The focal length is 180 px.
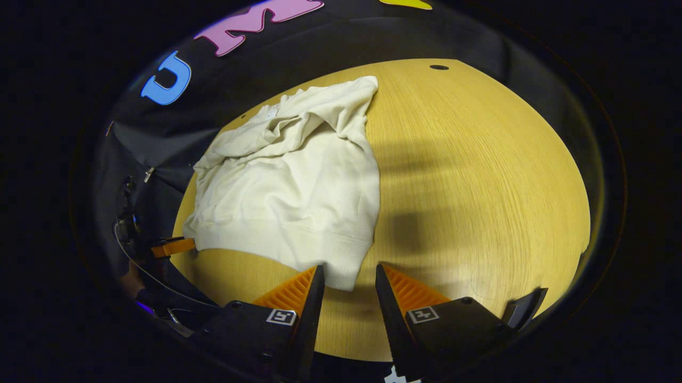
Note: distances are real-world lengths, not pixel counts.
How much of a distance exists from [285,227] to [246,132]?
0.262 meters

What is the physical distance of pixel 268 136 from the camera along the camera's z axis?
257 mm

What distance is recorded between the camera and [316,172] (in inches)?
8.62

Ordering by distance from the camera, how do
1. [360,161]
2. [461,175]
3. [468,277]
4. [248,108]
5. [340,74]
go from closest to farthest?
[468,277] < [461,175] < [360,161] < [340,74] < [248,108]

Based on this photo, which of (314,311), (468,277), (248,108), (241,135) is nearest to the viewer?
(314,311)

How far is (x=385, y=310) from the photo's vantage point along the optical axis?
0.080 meters

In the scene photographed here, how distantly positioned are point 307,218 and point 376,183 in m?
0.088

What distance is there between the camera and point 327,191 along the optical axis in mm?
194

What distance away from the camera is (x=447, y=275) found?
11.4 cm

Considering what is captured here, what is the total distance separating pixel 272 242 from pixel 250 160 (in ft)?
0.678

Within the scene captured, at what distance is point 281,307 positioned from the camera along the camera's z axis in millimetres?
78

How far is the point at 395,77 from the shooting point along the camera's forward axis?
0.298 metres

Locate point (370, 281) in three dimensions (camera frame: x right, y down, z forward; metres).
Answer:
(0.026, 0.089, 0.138)

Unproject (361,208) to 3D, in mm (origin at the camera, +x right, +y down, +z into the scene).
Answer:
(19, 14, 172)

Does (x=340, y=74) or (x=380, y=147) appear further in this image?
(x=340, y=74)

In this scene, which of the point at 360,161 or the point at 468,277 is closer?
the point at 468,277

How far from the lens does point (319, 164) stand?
0.223m

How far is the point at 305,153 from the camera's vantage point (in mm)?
244

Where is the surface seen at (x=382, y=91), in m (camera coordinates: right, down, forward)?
(0.081, -0.239, 0.278)

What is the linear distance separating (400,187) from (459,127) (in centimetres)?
13.7

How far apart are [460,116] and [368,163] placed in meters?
0.170

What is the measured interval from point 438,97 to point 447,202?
0.222 metres

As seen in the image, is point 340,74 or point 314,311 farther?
point 340,74
